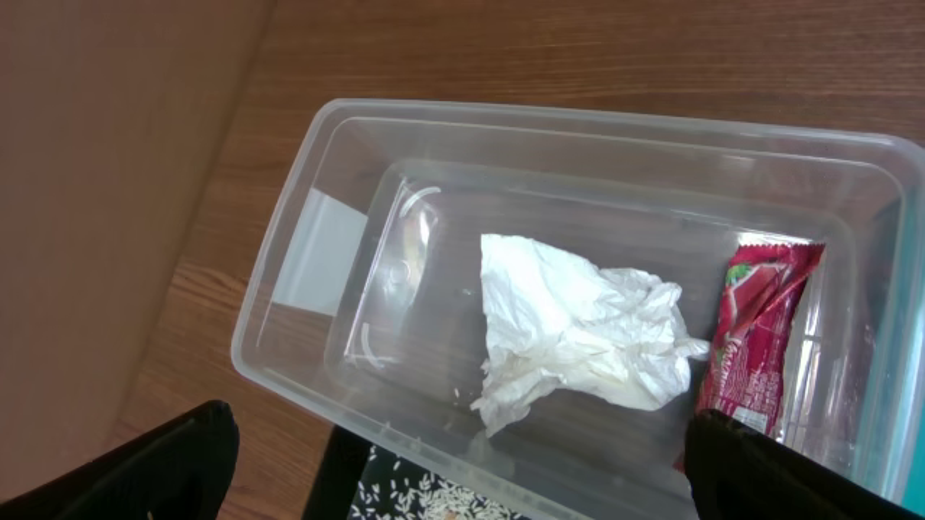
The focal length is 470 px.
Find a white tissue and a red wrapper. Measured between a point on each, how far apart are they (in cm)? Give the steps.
White tissue: at (586, 334), depth ≈ 27.1 cm
Red wrapper: at (769, 272), depth ≈ 25.3 cm
Offset across the image ≈ 10.3 cm
Depth offset = 27.1 − 25.3 = 1.8 cm
Distance = √(offset across the image² + depth offset²) = √(10.3² + 1.8²) = 10.5 cm
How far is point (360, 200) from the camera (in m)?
0.359
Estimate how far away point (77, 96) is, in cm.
40.8
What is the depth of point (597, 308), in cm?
27.0
